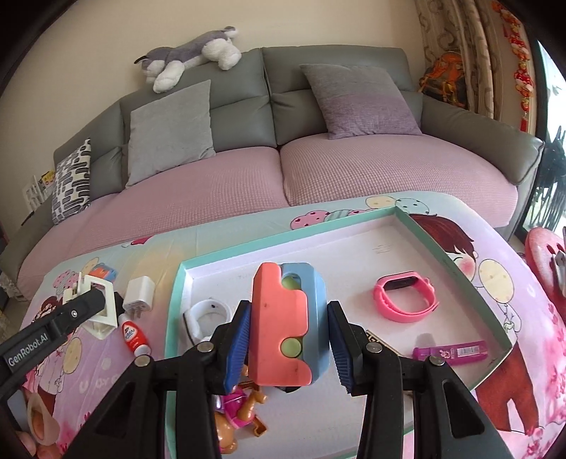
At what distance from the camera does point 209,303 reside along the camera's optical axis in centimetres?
21.1

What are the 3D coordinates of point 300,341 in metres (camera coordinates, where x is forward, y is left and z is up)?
(0.101, -0.007, -0.046)

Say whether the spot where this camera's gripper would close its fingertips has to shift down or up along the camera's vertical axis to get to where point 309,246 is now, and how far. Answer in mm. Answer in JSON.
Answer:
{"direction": "up", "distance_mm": 39}

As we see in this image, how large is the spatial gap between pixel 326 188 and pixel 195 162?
1.680 ft

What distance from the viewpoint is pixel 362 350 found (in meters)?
0.075

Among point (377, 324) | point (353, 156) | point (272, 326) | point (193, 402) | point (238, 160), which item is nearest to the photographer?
point (193, 402)

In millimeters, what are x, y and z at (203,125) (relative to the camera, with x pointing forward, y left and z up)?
(690, 317, 472)

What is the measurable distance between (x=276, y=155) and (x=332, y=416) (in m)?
0.779

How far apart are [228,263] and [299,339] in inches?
7.03

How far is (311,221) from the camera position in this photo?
317mm

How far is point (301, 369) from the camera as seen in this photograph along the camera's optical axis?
0.092m

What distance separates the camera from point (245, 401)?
124mm

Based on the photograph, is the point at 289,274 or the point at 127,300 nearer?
the point at 289,274

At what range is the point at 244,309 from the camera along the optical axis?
10.7cm

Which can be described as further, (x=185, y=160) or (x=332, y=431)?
(x=185, y=160)

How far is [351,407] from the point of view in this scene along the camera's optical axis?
0.131 metres

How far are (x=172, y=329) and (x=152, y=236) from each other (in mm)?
266

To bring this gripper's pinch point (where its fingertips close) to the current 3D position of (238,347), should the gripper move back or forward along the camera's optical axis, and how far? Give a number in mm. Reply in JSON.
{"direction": "back", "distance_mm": 44}

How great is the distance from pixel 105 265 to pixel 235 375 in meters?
0.416

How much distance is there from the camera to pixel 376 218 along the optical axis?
0.879ft

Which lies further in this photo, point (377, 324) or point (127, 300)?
point (127, 300)

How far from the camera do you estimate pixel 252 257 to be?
0.861 feet

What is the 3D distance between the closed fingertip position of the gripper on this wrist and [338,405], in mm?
94

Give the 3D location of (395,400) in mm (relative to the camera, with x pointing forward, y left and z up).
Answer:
(47, -33, -45)

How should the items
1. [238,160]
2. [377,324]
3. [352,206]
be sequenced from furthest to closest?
[238,160] → [352,206] → [377,324]

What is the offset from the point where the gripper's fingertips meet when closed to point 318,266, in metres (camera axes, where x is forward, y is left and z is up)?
(0.118, -0.035, 0.017)

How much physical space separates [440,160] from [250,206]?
533mm
